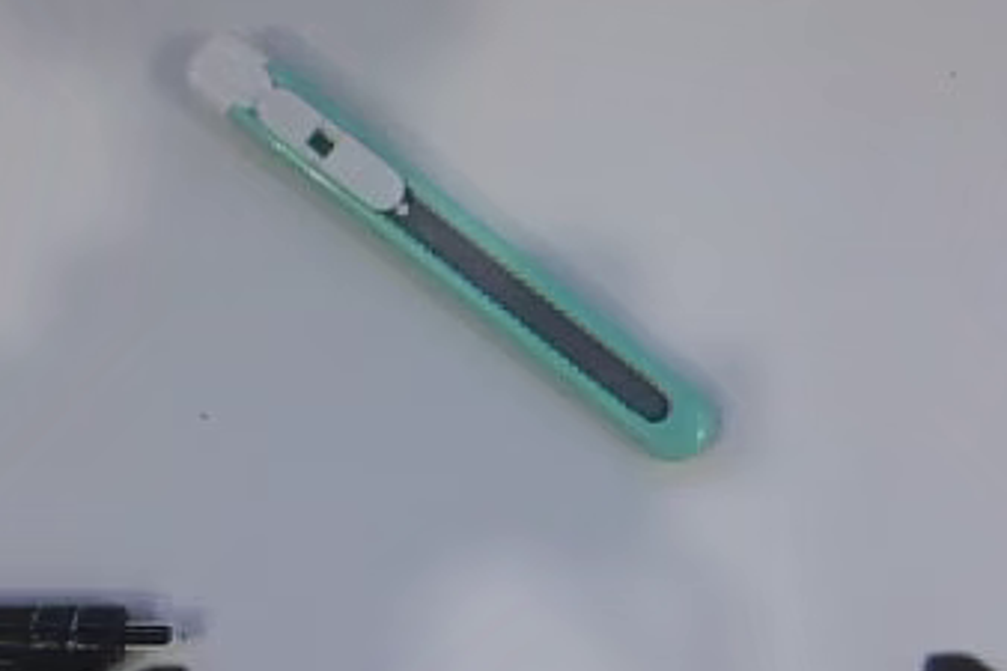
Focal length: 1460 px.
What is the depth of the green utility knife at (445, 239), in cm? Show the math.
Actual size ≈ 12.9 cm
Edges: (201, 47), (707, 445)
Size in pixels = √((707 − 201)² + (445 − 47)²) = 644 px
Distance from the camera = focal length × actual size / size in pixels = 1460 × 12.9 / 644 = 29.2 cm
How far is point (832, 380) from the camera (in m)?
0.300
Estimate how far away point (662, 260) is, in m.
0.302
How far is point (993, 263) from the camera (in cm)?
30.3
